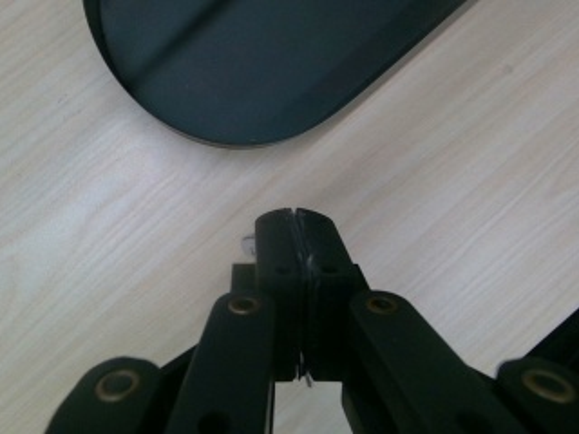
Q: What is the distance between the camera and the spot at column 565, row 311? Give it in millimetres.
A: about 272mm
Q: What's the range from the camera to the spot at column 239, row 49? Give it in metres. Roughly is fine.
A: about 0.22m
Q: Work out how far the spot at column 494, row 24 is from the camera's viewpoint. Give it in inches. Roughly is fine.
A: about 10in
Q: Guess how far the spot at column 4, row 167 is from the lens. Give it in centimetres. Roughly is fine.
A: about 20cm
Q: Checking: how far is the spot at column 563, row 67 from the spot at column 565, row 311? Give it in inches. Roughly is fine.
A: about 6in
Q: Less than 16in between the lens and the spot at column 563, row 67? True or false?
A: true
